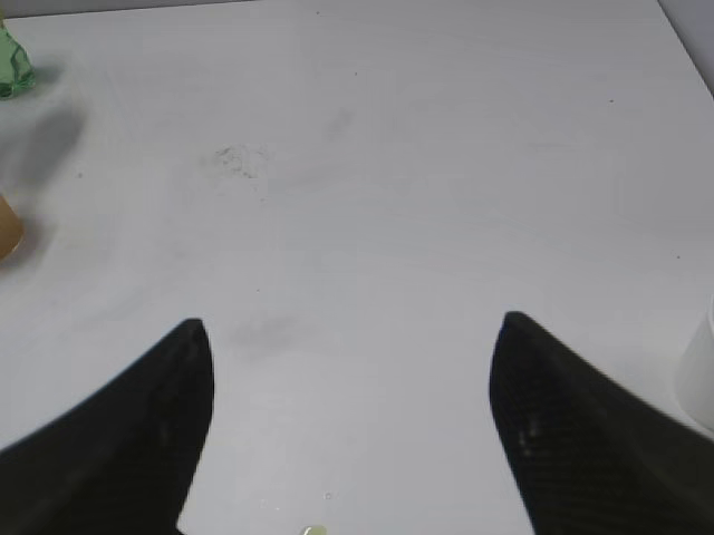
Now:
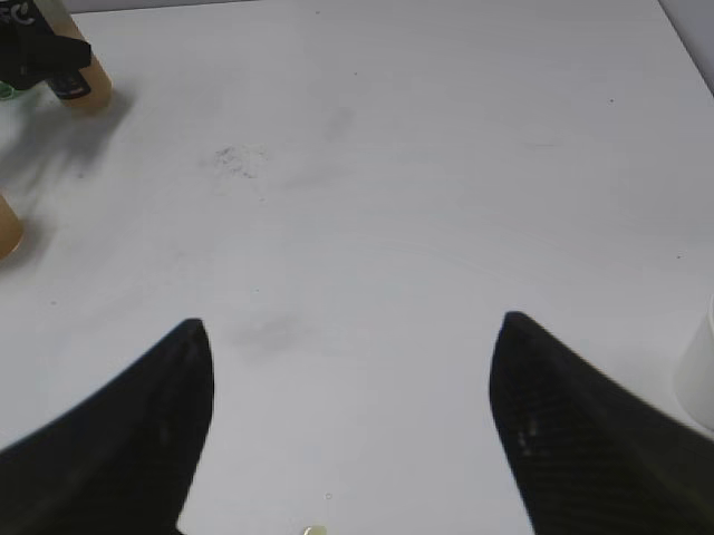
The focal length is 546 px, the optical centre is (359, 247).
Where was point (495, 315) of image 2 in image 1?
[495, 316]
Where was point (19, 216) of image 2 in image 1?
[18, 215]
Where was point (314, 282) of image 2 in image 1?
[313, 282]
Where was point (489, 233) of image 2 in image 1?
[488, 233]
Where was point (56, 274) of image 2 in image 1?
[55, 274]
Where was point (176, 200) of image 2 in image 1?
[176, 199]
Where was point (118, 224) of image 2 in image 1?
[118, 223]
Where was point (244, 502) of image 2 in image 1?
[244, 502]
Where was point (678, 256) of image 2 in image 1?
[678, 257]
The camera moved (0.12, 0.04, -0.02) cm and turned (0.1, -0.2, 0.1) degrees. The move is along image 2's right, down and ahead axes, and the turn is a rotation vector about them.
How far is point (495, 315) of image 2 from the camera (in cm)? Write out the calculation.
In image 1: (495, 316)
Lens distortion: small
Corrected for the turn = (495, 316) rotated by (-0.1, 0.2, -0.1) degrees = (497, 317)
Disparity in x = 497 - 495 = 2 px, too small to triangulate
Estimated depth ≈ 36.4 cm
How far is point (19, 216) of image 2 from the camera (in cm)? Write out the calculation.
In image 1: (18, 215)
Lens distortion: small
Corrected for the turn = (18, 215) rotated by (-0.1, 0.2, -0.1) degrees = (21, 217)
Disparity in x = 21 - 19 = 2 px, too small to triangulate
Estimated depth ≈ 45.9 cm
